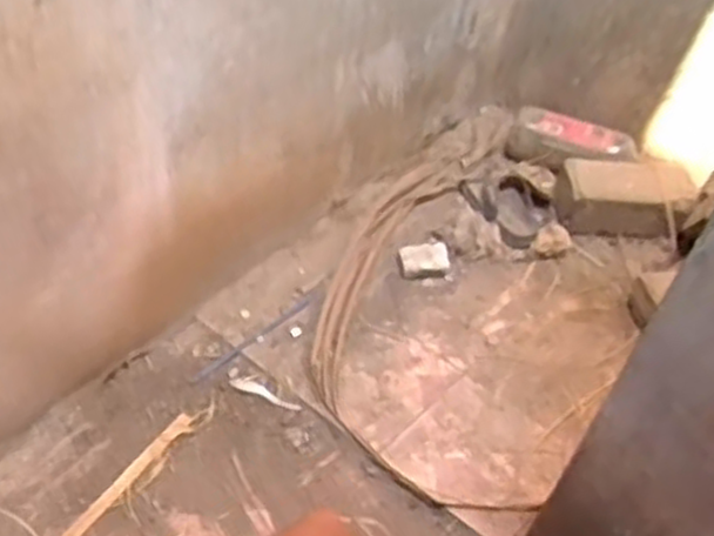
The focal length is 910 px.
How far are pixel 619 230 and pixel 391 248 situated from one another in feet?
1.21

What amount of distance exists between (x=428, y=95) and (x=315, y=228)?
298 mm

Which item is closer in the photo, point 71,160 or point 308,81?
point 71,160

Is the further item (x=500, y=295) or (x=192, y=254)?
(x=500, y=295)

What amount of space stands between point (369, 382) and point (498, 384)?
0.584 ft

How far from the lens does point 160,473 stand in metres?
1.12

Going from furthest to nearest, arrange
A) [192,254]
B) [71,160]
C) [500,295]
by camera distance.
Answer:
1. [500,295]
2. [192,254]
3. [71,160]

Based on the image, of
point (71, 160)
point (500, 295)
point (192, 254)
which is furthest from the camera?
point (500, 295)

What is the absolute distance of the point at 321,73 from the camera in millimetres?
1290

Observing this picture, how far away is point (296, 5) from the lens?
3.817 ft

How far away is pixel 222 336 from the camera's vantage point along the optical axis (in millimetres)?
1305

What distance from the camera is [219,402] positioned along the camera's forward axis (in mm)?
1227

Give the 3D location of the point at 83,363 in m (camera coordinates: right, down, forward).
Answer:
(-0.362, 0.126, 1.159)

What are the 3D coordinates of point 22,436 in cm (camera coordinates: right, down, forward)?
(-43.2, 21.6, 111.3)

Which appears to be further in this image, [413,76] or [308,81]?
[413,76]

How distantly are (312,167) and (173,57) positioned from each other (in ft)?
1.33

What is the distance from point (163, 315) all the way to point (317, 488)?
0.33 m

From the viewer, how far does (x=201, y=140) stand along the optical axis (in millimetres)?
1143

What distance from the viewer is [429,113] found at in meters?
1.61

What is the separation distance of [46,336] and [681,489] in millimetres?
717

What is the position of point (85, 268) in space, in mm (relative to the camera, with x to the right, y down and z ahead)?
(-330, 2, 1071)

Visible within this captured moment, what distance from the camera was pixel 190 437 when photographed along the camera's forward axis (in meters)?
1.18

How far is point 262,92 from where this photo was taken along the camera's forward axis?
1188mm
